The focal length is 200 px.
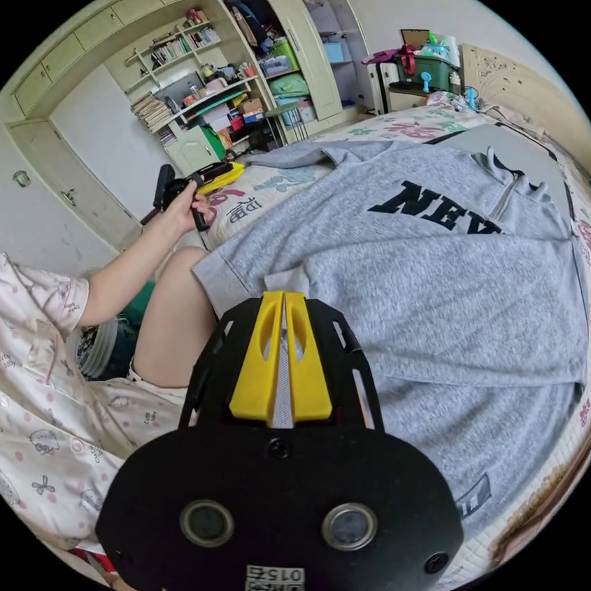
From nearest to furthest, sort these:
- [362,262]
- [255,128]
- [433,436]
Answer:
[433,436] < [362,262] < [255,128]

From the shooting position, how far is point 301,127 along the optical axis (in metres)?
2.362

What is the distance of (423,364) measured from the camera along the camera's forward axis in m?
0.225

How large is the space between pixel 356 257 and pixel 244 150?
11.829 feet

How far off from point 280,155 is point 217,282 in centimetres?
60.4

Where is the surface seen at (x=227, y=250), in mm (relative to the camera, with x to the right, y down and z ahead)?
(-168, -113, 467)

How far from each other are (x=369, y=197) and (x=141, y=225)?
404.7 centimetres

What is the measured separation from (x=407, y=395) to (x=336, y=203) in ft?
1.384

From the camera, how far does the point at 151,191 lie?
2.583m

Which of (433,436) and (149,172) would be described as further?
(149,172)

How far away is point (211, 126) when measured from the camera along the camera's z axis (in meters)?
2.060

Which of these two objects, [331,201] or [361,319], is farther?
[331,201]

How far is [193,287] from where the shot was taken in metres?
0.430

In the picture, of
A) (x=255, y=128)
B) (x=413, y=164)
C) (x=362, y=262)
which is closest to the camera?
(x=362, y=262)

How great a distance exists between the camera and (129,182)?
2.255 meters

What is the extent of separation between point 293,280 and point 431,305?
0.738ft

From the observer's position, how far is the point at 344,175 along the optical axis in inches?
20.11

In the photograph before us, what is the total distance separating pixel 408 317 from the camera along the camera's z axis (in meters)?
0.265

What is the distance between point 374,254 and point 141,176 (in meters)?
3.863

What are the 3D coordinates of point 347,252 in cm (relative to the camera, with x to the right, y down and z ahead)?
(9.1, -7.5, 33.4)

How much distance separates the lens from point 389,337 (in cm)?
26.0

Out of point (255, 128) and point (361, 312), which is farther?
point (255, 128)

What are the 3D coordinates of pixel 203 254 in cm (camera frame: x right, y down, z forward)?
(-24.2, -11.0, 47.9)
